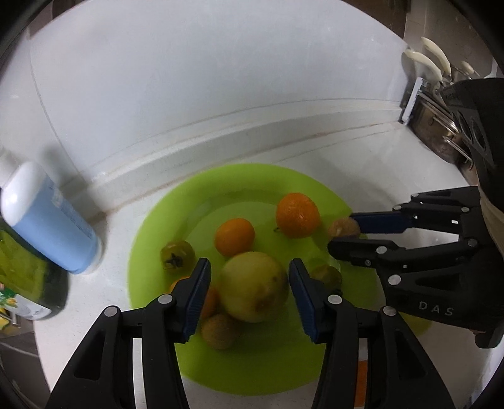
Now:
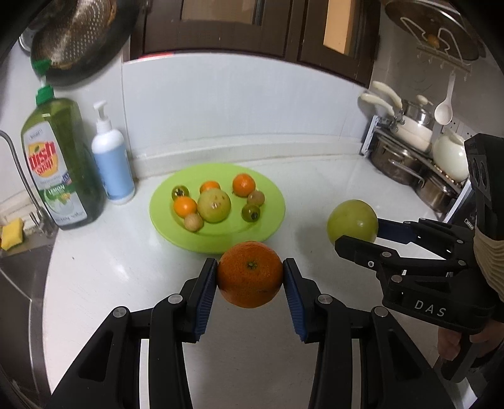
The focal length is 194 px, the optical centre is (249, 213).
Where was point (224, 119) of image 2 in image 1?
[232, 81]
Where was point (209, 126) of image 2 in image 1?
[205, 99]
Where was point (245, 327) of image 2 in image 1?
out of view
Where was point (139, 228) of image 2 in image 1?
hidden
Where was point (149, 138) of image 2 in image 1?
[102, 145]
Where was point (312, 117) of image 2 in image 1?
[357, 75]
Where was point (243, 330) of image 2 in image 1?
out of view
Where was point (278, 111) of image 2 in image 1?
[318, 65]
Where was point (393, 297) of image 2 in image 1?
on the gripper
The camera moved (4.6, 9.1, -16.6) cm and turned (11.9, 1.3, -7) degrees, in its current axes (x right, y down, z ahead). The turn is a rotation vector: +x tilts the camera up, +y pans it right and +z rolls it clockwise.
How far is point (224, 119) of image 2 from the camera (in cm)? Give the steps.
Match in image 1: (232, 81)
Lens distortion: too large to triangulate
Estimated depth ~ 37.5 cm
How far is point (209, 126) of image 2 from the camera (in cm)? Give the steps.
Match in image 1: (205, 99)
Lens distortion: too large to triangulate
Estimated depth ~ 37.3 cm
